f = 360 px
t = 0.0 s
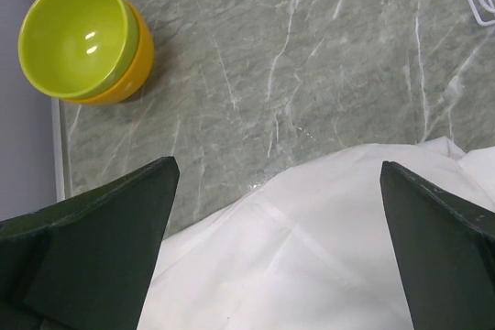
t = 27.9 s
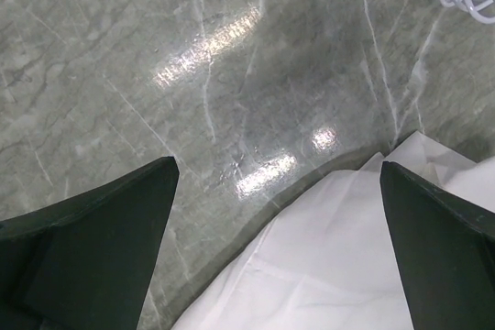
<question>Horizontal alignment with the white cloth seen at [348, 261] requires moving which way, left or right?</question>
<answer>right</answer>
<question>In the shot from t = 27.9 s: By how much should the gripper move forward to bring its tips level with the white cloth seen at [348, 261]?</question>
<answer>approx. 1.3 centimeters</answer>
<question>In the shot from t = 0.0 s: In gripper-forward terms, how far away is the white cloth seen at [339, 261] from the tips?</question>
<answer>approx. 0.9 centimeters</answer>
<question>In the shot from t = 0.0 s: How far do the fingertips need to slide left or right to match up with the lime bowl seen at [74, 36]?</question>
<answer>21.6 centimeters left</answer>
